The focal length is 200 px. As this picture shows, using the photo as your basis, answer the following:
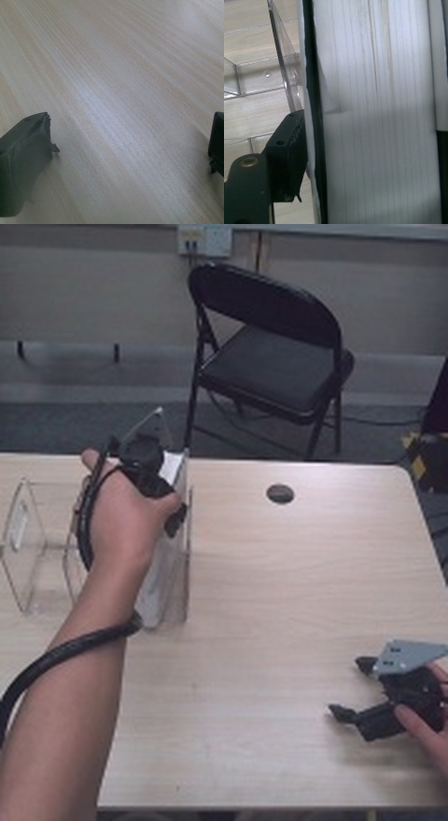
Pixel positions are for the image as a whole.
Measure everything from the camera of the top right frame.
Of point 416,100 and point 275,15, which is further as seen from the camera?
point 275,15

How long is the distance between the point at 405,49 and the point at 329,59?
25 millimetres

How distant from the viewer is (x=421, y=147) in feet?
0.222

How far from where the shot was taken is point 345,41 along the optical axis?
66 mm

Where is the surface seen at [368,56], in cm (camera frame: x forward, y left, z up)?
(6.6, -1.0, 1.8)

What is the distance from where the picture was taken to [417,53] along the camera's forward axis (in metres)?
0.066

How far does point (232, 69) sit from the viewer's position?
260 millimetres

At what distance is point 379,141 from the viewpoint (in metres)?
0.067

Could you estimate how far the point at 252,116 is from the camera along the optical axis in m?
0.260

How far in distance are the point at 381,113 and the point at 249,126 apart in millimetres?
230

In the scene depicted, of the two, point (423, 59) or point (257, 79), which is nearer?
point (423, 59)

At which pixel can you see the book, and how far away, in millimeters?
[377,116], 67 millimeters

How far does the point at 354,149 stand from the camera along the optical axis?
6.7 cm

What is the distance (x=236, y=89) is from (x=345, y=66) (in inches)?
9.20

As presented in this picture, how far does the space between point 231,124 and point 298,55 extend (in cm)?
12.3

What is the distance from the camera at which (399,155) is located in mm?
67

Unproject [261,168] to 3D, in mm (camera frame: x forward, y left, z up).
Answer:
(67, 24, -19)

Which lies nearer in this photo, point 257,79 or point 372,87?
point 372,87
